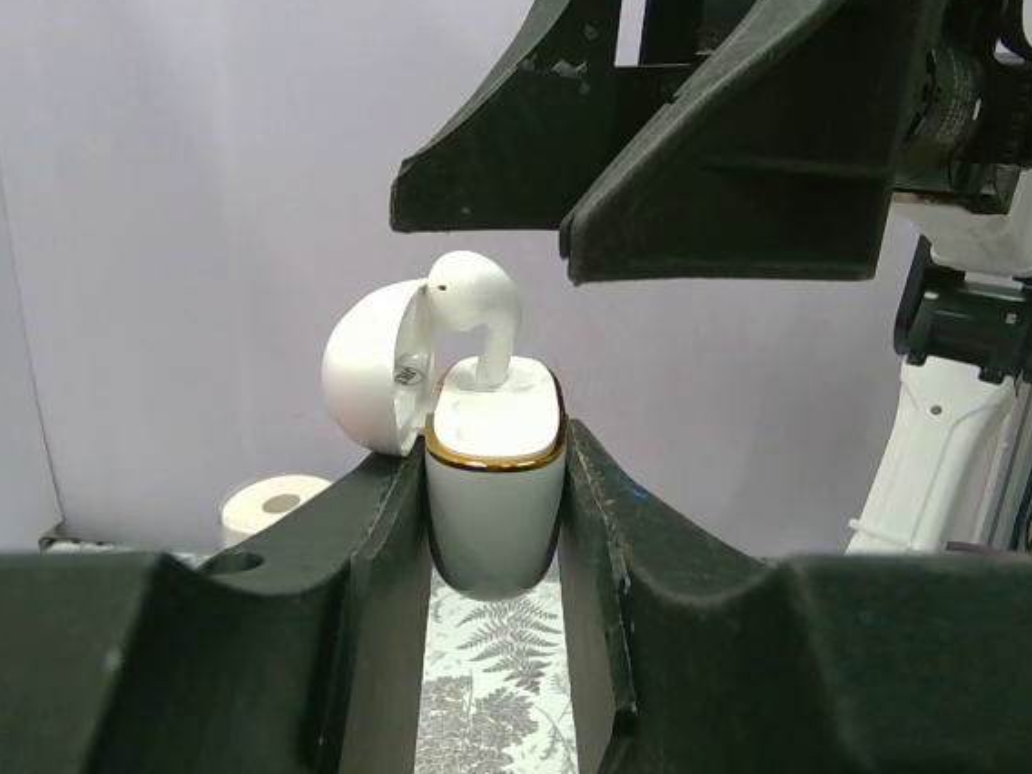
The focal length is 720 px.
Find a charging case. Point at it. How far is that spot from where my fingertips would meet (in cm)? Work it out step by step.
Where the fingertips would meet: at (496, 430), depth ≈ 14.9 cm
Charging case: at (495, 442), depth ≈ 10.7 cm
Forward = object depth − fingertip depth = 10.7 − 14.9 = -4.2 cm
Right of the fingertips ≈ 0.0 cm
Down from the fingertips ≈ -0.3 cm
Distance = √(forward² + right² + down²) = √((-4.2)² + 0.0² + (-0.3)²) = 4.2 cm
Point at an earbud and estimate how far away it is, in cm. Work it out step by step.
Pixel: (471, 293)
Opposite edges: (457, 330), (518, 290)
Apparent span = √((518 − 457)² + (330 − 290)²) = 73 px
True span ≈ 1.3 cm
Depth = focal length × true span ÷ apparent span = 720 × 1.3 ÷ 73 = 12.8 cm
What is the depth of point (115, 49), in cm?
67.1
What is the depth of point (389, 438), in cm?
10.8
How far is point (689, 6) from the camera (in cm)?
21.5
